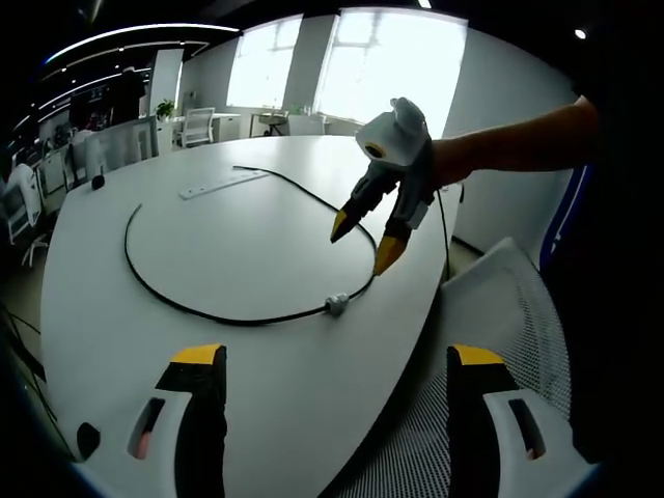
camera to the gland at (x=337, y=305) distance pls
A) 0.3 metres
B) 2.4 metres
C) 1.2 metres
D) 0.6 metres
A
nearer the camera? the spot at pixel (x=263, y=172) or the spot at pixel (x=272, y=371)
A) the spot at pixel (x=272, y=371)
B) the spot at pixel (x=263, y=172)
A
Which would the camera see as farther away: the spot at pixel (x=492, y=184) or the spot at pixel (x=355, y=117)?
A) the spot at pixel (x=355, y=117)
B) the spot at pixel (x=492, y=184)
A
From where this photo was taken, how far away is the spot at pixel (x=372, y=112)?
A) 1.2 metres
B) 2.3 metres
B
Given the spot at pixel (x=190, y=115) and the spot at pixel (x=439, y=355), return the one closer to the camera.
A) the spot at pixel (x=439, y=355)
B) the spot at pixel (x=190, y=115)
A
